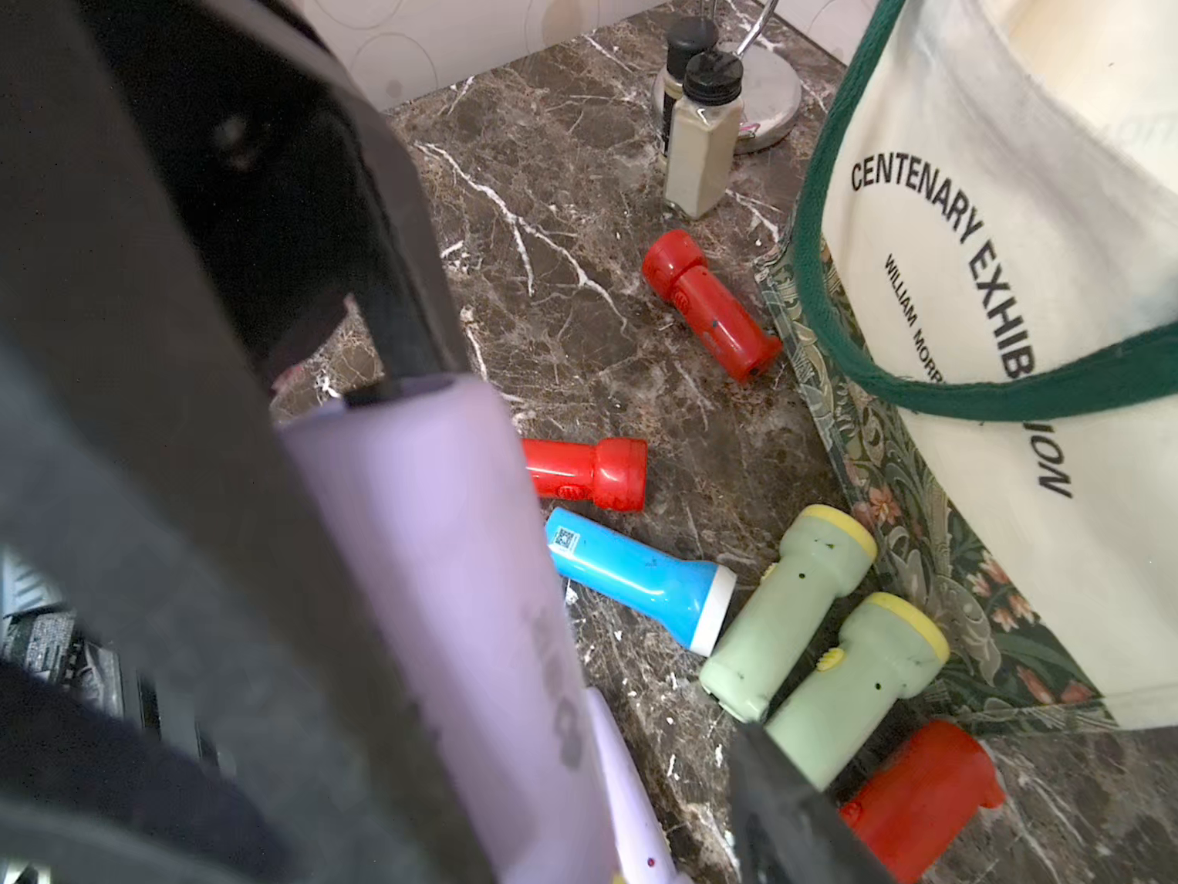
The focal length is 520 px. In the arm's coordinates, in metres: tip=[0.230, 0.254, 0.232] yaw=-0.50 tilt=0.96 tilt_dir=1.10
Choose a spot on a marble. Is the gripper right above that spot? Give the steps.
Marble: pixel (1143, 828)
Going straight down, the gripper lands at: (565, 755)
Error right in the picture ≈ 0.287 m
Error up in the picture ≈ -0.025 m
Picture right, in the arm's axes = (cos(yaw), sin(yaw)) = (cos(-0.50), sin(-0.50)) = (0.878, -0.479)
Picture up, in the arm's axes = (-sin(yaw), cos(yaw)) = (0.479, 0.878)
Move = error right * picture right + error up * picture up = 0.287 * (0.878, -0.479) + (-0.025) * (0.479, 0.878) = (0.240, -0.159) m
New position = tip + move = (0.230, 0.254) + (0.240, -0.159) = (0.470, 0.095) m
Distance to move = sqrt(0.240^2 + (-0.159)^2) = 0.288 m
Lined up (within 0.02 m)? 0.288 >= 0.02, so no
